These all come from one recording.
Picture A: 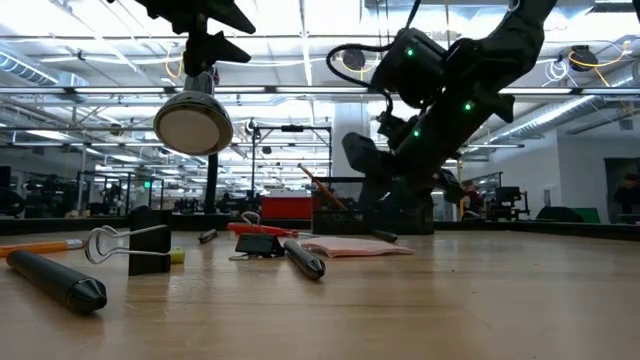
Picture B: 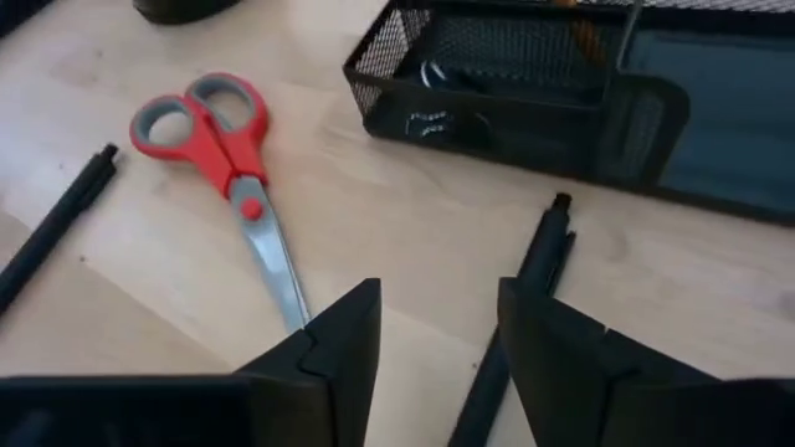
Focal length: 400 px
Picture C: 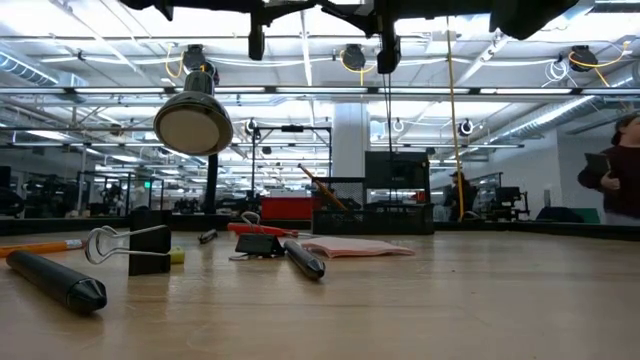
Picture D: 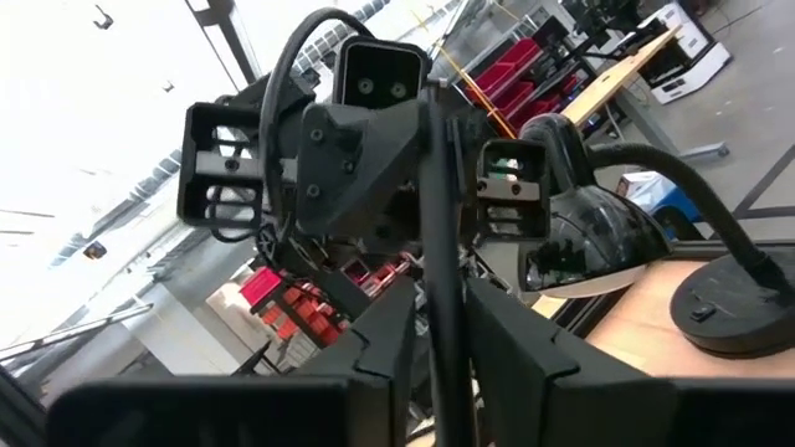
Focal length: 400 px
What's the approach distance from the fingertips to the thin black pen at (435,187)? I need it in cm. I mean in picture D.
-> 1.5cm
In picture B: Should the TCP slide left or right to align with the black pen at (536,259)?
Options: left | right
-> right
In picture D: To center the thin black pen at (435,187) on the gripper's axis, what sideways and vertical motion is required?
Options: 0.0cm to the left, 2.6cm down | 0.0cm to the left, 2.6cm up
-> 0.0cm to the left, 2.6cm up
